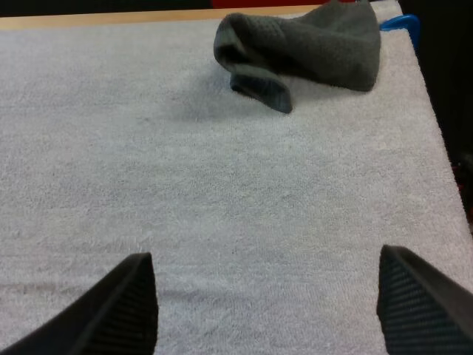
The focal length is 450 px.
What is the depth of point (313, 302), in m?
0.348
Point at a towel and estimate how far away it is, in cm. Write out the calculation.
Pixel: (329, 46)
Edge pixels: (225, 67), (379, 47)
Span in pixels = √((379 - 225)² + (67 - 47)²) = 155 px
Actual span ≈ 18.5 cm
Distance = focal length × actual span / span in pixels = 450 × 18.5 / 155 = 53.7 cm
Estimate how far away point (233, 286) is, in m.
0.362
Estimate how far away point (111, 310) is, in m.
0.090
